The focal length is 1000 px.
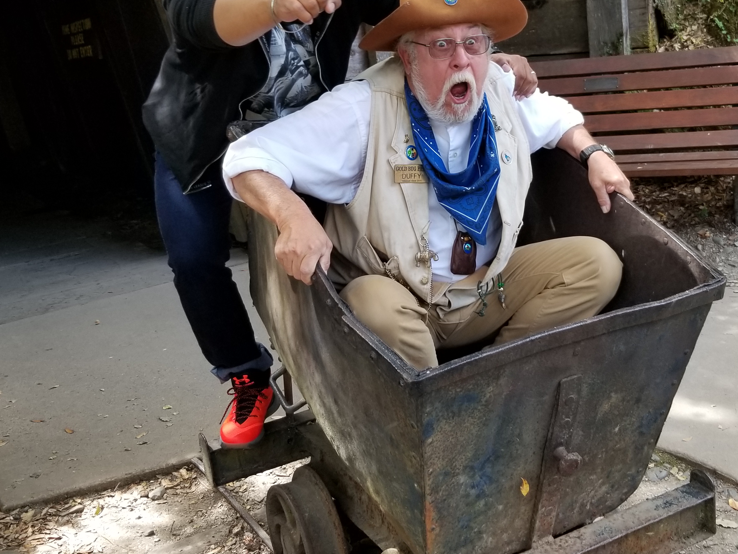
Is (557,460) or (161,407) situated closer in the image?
(557,460)

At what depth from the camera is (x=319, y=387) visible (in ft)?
7.91

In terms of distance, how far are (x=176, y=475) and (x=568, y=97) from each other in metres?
3.30

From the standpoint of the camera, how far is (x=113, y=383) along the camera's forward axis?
441 centimetres

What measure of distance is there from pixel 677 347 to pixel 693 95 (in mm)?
3632

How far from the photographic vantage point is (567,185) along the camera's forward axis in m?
2.78

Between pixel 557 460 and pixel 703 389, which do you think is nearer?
pixel 557 460

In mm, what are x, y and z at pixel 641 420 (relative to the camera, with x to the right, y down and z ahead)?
(628, 329, 2278)

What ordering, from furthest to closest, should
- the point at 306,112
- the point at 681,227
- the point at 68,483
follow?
the point at 681,227 → the point at 68,483 → the point at 306,112

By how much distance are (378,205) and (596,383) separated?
699mm

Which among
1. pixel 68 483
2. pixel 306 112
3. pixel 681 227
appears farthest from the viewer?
pixel 681 227

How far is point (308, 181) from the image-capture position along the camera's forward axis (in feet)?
8.02

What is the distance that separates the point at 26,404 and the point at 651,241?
2.87 m

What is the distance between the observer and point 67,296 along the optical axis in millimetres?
5670

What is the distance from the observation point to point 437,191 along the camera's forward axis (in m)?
2.47

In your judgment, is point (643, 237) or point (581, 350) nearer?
point (581, 350)

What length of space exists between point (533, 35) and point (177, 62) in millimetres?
3787

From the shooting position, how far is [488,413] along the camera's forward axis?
1992 millimetres

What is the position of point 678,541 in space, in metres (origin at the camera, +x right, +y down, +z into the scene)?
(0.73, 0.62, 2.35)

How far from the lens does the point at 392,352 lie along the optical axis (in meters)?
1.94

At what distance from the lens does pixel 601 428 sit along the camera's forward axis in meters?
2.21

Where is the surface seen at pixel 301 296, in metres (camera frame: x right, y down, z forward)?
(-0.15, 0.04, 2.30)

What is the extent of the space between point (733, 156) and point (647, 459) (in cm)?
338
